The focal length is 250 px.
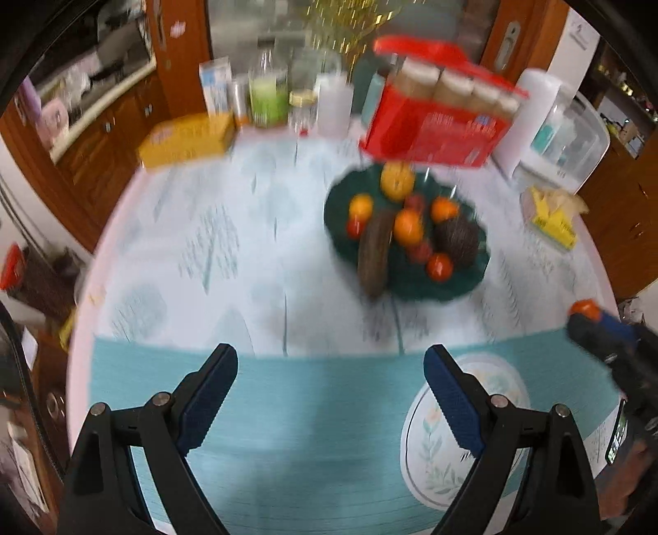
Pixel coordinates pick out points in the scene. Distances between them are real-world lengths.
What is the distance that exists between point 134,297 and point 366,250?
11.71 inches

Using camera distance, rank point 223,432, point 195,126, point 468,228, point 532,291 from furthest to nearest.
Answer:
1. point 195,126
2. point 532,291
3. point 468,228
4. point 223,432

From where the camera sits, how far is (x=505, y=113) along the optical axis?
11.42 inches

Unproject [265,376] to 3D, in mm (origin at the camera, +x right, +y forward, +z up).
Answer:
(-63, 239, -99)

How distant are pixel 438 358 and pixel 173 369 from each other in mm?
263

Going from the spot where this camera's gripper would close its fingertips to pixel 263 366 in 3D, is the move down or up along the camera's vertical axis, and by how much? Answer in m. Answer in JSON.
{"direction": "down", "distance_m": 0.055}

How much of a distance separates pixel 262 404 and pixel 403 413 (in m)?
0.145

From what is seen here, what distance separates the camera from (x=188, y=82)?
0.363 m

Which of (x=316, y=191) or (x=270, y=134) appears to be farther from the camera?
(x=270, y=134)

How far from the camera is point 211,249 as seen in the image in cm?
30.0

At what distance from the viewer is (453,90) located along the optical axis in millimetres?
261

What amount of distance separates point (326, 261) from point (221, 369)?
0.223 m

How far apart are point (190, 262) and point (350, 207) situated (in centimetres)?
21.7

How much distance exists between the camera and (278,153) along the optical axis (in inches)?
15.61

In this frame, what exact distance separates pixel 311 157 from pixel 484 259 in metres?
0.318

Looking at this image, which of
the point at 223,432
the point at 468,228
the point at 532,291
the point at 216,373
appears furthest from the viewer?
the point at 532,291

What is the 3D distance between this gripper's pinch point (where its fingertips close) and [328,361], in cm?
13.1

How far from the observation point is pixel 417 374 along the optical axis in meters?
0.250

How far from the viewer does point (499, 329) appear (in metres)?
0.280

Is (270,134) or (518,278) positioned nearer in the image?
(518,278)

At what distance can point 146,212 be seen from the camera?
32.2cm

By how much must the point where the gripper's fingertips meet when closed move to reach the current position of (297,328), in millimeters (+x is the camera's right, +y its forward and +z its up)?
(-32, 134, -18)

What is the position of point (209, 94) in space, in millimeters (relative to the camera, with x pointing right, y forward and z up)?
(-242, 371, 377)

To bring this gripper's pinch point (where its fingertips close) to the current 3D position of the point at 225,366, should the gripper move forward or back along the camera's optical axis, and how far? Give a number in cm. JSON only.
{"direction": "back", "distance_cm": 3.3}

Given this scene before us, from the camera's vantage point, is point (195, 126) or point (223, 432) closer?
point (223, 432)

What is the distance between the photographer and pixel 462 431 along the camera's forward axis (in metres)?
0.067

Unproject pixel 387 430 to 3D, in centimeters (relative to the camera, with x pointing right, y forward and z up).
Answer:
(6.2, 22.2, -15.5)
